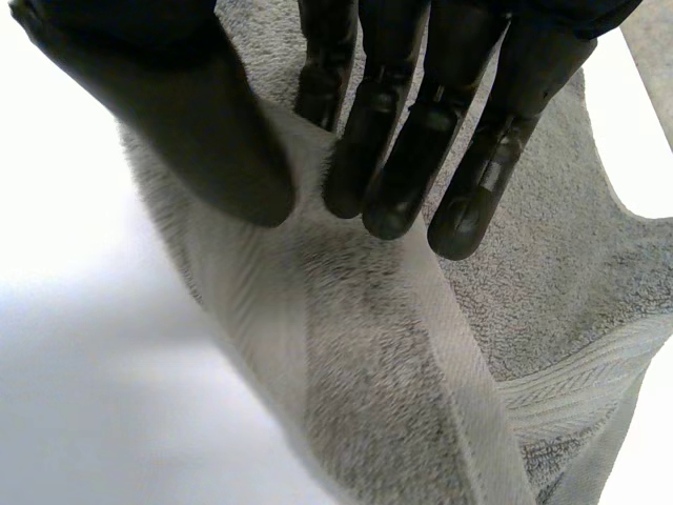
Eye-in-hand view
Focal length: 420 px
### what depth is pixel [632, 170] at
Pixel [632, 170] lies at roughly 46.8 centimetres from the camera.

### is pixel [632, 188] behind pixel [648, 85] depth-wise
No

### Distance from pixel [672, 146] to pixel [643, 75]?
Between pixel [643, 75] and pixel [672, 146], the distance is 13.0 centimetres.

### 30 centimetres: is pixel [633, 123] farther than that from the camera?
Yes

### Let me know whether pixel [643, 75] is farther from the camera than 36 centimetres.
Yes

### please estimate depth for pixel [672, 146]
Pixel [672, 146] lies at roughly 57.1 centimetres from the camera.

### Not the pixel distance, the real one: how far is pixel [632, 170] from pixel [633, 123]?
The vector from pixel [632, 170] to pixel [633, 123] has a length of 10.2 centimetres.

